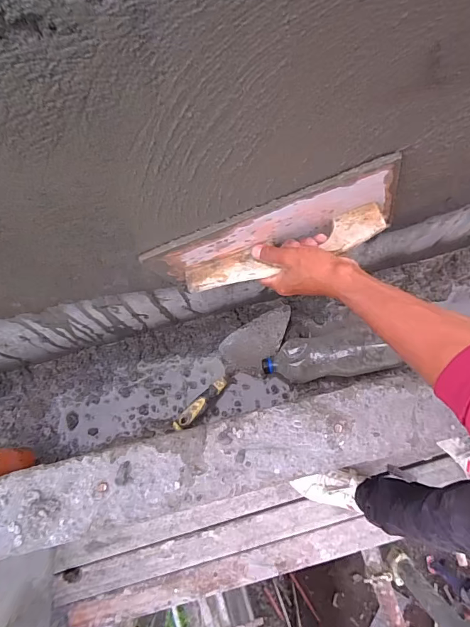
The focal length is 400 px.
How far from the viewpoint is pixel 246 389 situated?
796 mm

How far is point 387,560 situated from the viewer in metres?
1.068

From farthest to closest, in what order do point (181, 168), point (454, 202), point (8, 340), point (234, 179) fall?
point (8, 340) → point (454, 202) → point (234, 179) → point (181, 168)

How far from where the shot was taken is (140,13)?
0.799 feet

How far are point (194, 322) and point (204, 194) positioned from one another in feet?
1.389

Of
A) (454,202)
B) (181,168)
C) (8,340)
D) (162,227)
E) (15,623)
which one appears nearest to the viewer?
(181,168)

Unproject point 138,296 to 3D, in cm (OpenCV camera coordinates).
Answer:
(-15.8, -2.7, 64.8)

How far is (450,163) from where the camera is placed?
491 mm

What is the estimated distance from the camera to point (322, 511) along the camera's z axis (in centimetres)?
109.3

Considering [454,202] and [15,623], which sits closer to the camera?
[454,202]

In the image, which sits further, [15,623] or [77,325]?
[15,623]

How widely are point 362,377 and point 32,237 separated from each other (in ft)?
2.012

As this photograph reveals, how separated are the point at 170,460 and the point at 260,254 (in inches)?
11.22

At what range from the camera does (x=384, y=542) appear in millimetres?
1060

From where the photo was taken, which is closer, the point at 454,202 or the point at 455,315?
the point at 455,315

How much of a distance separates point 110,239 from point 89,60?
0.738 ft

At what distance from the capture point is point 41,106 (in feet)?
0.939

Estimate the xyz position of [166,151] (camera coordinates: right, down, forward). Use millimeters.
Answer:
(-61, -144, 353)

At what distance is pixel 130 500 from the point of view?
18.39 inches

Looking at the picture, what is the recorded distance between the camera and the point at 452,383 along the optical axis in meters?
0.355

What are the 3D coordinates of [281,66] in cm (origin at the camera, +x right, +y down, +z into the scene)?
(3.5, -18.8, 30.2)

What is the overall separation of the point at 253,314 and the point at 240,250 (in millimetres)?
295

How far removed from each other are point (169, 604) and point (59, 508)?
794mm
